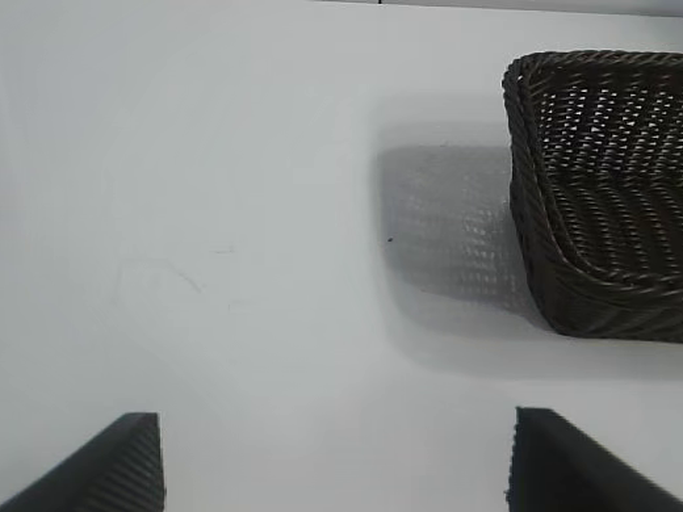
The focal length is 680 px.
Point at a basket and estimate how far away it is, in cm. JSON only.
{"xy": [633, 183], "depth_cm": 50.8}
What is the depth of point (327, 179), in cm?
50.9
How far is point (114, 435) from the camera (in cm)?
10.4
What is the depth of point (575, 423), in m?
0.39
